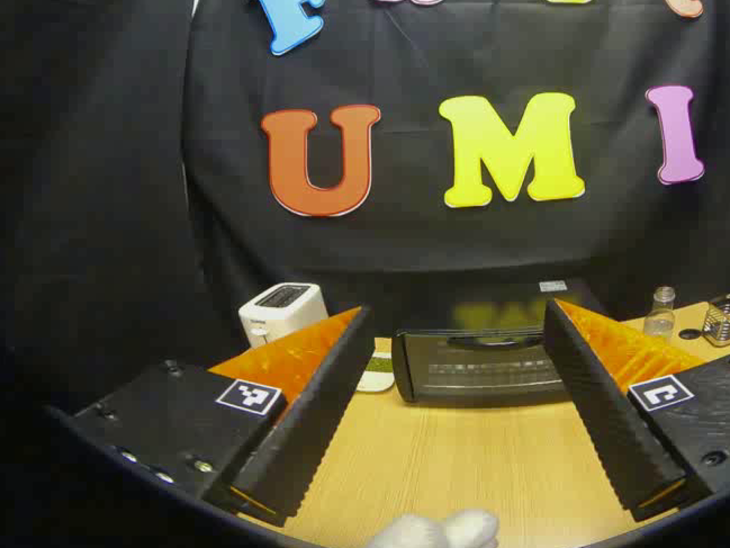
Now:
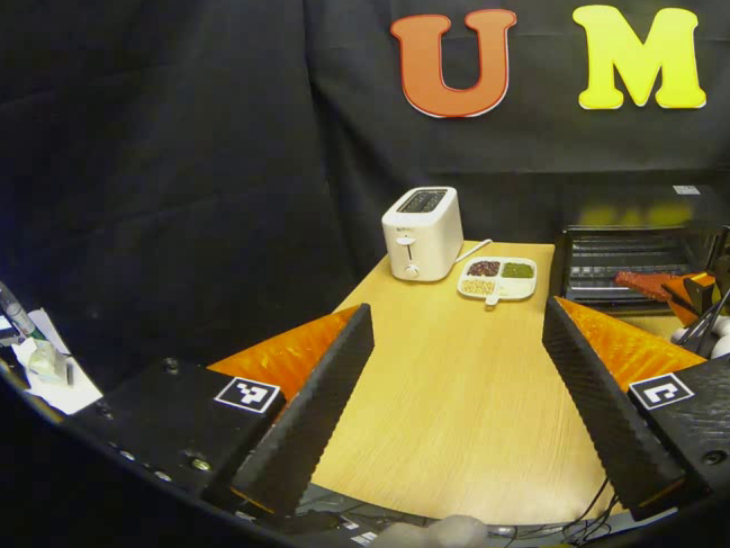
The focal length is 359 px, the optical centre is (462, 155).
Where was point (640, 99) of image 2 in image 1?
[510, 193]
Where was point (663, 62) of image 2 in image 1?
[535, 152]
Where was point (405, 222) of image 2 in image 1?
[261, 315]
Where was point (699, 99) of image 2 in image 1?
[576, 188]
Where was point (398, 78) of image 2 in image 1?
[266, 174]
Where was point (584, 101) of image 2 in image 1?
[449, 200]
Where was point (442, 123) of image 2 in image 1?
[307, 221]
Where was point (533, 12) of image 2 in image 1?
[399, 107]
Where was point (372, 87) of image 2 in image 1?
[243, 181]
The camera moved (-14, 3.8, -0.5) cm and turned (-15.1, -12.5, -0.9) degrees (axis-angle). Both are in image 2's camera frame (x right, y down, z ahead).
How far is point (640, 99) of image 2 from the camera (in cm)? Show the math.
In image 1: (510, 193)
Lens distortion: too large to triangulate
Depth ≈ 78.4 cm
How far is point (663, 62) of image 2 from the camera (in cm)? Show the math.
In image 1: (535, 152)
Lens distortion: too large to triangulate
Depth ≈ 75.6 cm
